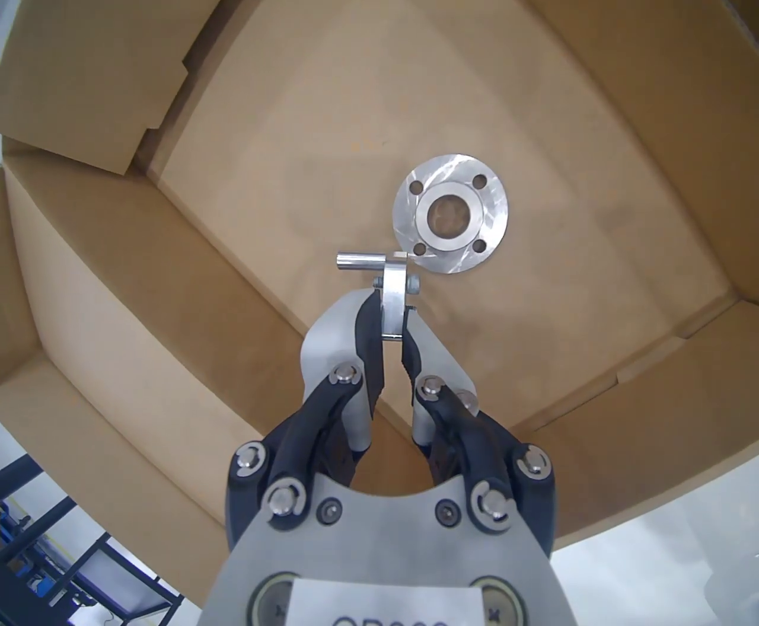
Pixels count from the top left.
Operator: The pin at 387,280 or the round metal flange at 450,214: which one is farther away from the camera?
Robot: the round metal flange
